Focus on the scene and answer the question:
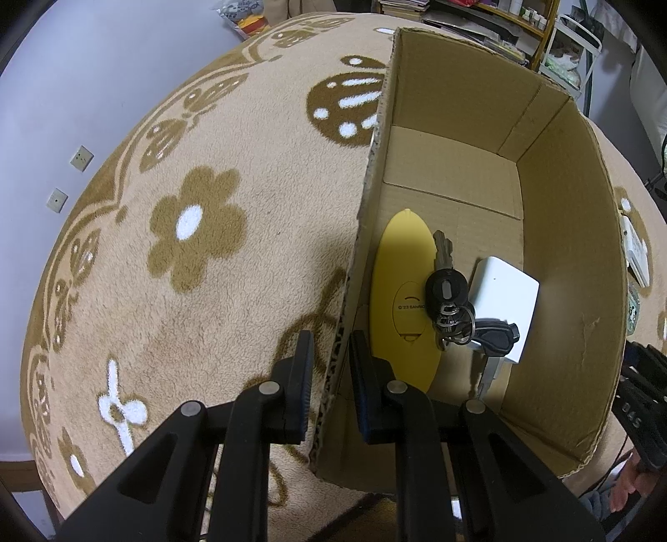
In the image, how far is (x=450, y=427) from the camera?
0.203 ft

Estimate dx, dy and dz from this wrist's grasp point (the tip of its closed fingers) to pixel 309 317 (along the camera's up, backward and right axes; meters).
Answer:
(0.003, -0.047, -0.014)

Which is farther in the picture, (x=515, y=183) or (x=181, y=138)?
(x=181, y=138)

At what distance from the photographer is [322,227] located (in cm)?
19.3

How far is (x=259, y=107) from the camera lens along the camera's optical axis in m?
0.24

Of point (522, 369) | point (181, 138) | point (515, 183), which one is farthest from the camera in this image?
point (181, 138)

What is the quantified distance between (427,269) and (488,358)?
76 millimetres

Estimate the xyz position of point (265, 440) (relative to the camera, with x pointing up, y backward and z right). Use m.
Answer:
(-0.048, -0.060, -0.018)

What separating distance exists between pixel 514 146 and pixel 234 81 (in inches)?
13.93

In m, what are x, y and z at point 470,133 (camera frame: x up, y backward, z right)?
(0.126, -0.183, 0.127)

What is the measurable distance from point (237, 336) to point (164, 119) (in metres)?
0.35

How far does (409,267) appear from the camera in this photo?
0.18 metres

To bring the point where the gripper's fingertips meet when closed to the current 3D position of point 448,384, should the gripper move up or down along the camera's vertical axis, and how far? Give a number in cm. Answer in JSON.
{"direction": "down", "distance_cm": 4.6}

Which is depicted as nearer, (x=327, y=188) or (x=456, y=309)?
(x=456, y=309)

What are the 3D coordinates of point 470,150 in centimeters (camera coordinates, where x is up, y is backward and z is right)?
(11.5, -19.7, 13.2)

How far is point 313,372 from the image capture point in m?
0.17

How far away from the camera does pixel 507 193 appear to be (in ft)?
0.61

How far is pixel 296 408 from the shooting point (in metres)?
0.07

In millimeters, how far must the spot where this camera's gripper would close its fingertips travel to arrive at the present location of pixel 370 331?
48

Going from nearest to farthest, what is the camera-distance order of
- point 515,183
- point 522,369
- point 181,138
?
point 522,369 < point 515,183 < point 181,138

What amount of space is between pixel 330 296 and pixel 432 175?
0.431 feet

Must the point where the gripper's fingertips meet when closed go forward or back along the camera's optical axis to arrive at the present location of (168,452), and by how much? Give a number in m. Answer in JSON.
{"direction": "back", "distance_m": 0.082}

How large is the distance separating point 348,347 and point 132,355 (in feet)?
0.70

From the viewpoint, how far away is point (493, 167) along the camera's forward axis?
0.628ft

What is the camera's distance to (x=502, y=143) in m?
0.18

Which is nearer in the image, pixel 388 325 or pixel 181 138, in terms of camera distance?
pixel 388 325

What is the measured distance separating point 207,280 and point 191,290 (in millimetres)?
18
